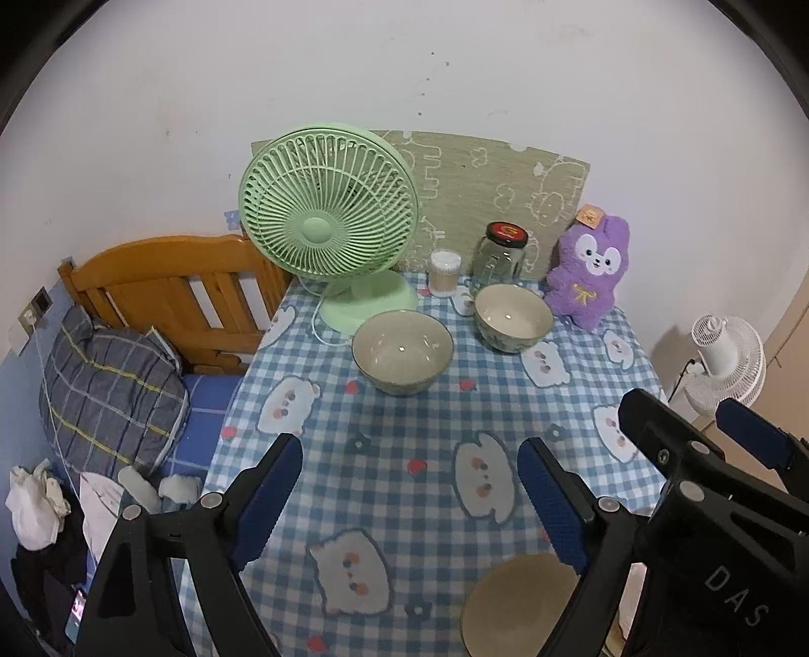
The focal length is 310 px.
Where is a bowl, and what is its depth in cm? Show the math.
Location: (400, 349)
Edges: (371, 317), (433, 379)
Size in the image = sqrt((433 - 371)**2 + (379 - 317)**2) = 88 px
Real size ~ 11.9 cm
Depth = focal length * real size / size in the image = 310 * 11.9 / 88 = 41.9 cm
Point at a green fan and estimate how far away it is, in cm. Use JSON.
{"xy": [327, 197], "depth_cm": 27.8}
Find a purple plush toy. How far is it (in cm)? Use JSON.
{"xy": [594, 259], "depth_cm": 45.5}
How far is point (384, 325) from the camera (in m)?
0.43
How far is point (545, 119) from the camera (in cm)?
36.0
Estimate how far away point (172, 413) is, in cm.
64.7
